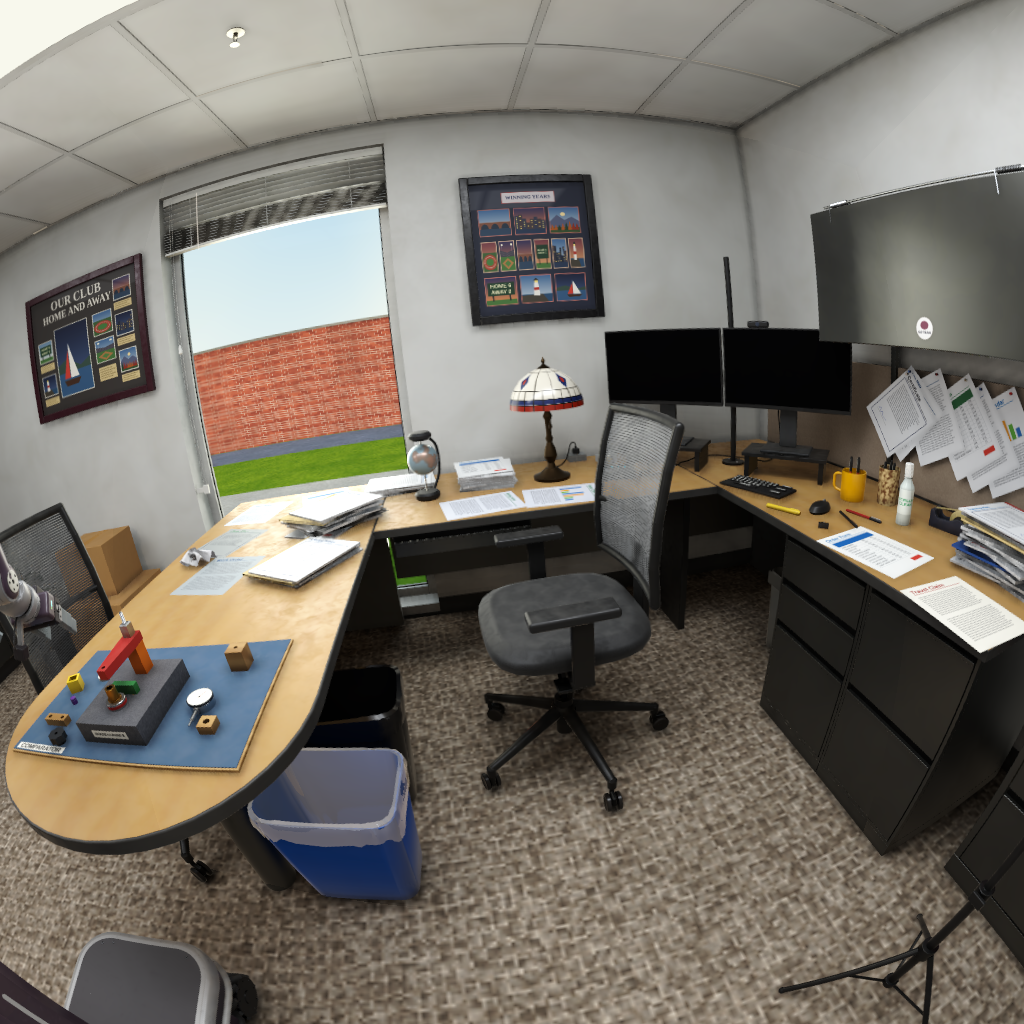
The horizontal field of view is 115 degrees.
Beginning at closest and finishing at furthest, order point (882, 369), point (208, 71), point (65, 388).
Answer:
point (208, 71) < point (882, 369) < point (65, 388)

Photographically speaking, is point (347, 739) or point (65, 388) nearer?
point (347, 739)

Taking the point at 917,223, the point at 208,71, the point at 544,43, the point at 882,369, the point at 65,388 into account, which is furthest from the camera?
the point at 65,388

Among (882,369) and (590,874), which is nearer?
(590,874)

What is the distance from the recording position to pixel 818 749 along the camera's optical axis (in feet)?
4.135

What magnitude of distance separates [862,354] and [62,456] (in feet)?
12.719

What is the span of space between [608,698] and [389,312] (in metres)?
1.912

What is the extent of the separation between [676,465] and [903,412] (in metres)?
0.974

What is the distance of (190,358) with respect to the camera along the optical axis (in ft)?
6.889

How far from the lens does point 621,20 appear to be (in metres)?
1.103

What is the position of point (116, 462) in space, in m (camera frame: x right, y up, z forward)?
(-2.049, 0.256, 2.072)

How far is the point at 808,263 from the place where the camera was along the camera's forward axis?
70.81 inches

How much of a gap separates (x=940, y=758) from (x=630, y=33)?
2.349 m

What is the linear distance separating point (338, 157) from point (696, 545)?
2.667 m

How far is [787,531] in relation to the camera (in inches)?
53.49

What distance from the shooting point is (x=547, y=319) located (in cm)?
216.0

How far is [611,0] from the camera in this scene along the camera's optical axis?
989mm

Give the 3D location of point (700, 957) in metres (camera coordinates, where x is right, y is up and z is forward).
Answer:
(0.440, -1.039, 0.805)

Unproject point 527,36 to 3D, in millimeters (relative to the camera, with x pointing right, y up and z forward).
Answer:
(54, 1647, 1216)

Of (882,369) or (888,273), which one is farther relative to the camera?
(882,369)

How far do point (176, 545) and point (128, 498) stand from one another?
374mm

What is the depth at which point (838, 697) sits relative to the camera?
1.185 m

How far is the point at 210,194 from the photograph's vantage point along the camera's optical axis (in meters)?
1.786
